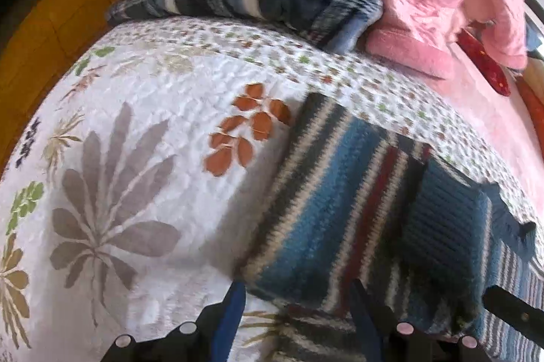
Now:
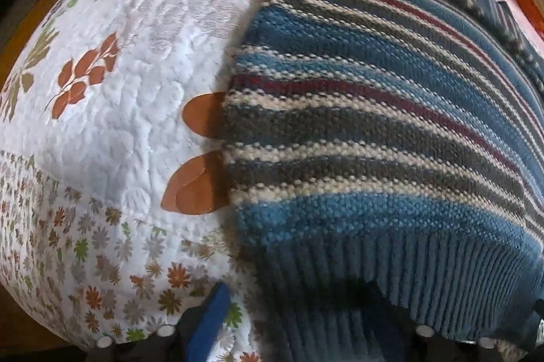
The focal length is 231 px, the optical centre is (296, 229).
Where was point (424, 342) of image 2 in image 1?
on the gripper
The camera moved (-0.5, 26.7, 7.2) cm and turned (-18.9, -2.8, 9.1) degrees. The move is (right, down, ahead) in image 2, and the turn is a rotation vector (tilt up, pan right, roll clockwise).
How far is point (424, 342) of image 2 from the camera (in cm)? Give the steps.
In image 1: it moves with the camera, so can't triangulate
Depth by eye ≈ 6.4 cm
